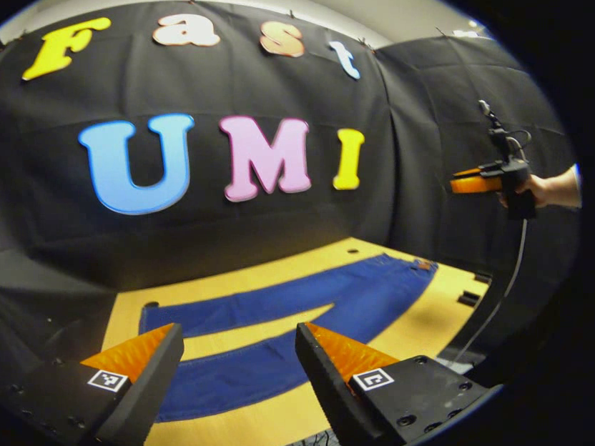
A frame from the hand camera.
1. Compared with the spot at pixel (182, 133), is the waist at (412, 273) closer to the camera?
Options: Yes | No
No
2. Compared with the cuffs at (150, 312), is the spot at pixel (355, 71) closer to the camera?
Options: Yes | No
No
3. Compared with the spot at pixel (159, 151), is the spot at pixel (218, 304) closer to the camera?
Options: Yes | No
No
